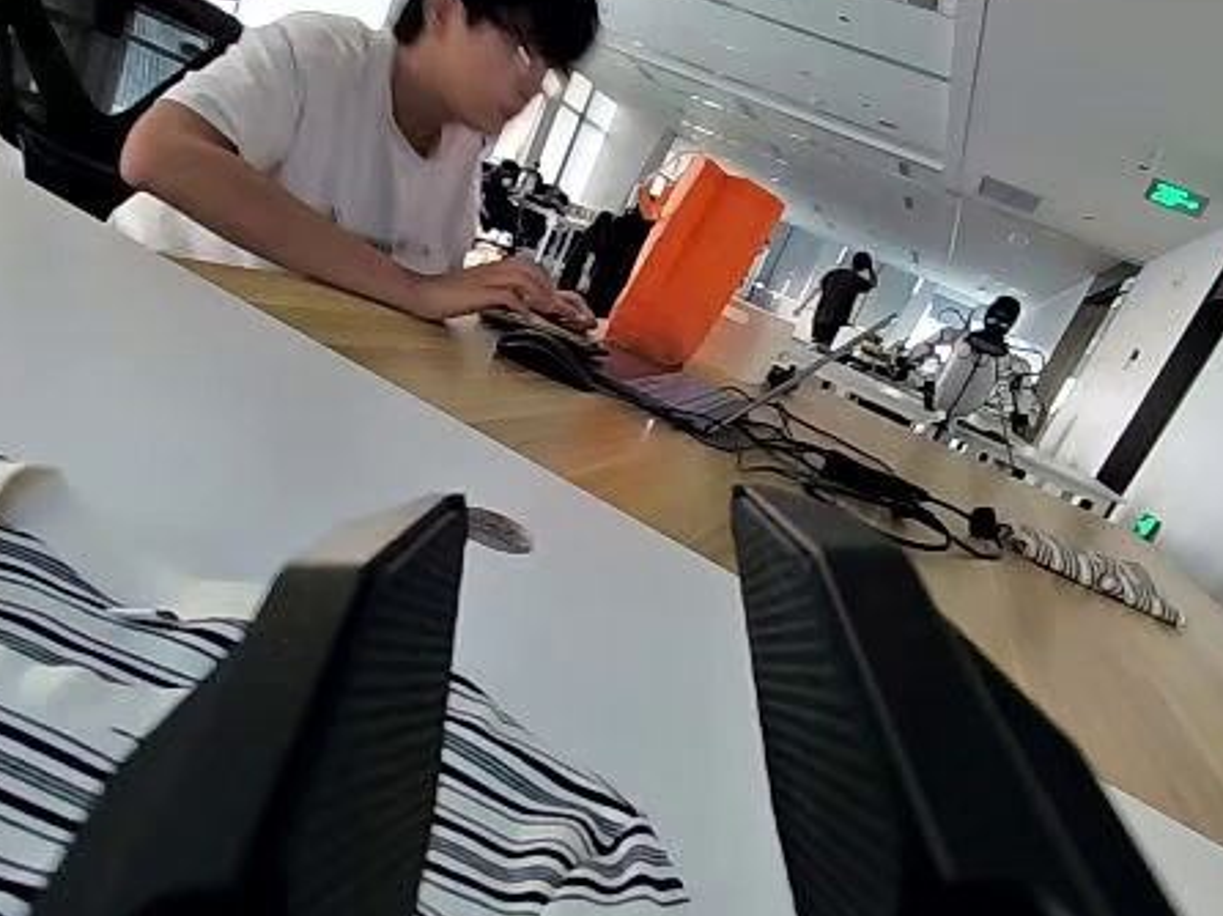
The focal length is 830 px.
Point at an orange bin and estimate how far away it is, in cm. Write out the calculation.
Location: (714, 223)
Edges: (647, 244), (736, 288)
Span in the image = √((736 − 647)² + (288 − 244)²) = 99 px
Real span ≈ 12.5 cm
Distance = focal length × real span / span in the image = 830 × 12.5 / 99 = 104.8 cm
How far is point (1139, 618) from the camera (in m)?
0.846
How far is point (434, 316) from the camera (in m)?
0.830
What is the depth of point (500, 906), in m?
0.198
